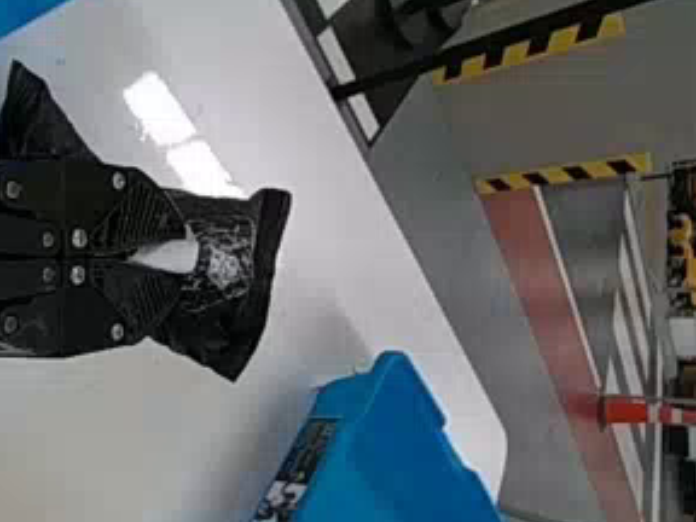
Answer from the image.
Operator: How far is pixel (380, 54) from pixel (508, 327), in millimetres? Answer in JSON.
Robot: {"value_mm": 1706}
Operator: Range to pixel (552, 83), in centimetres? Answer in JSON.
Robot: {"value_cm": 216.5}
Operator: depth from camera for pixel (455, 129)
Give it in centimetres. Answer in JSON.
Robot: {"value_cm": 248.3}
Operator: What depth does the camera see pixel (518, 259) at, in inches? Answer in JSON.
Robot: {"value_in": 124.5}
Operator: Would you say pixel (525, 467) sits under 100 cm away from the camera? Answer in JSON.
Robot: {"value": false}
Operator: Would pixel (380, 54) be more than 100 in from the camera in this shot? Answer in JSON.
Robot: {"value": false}
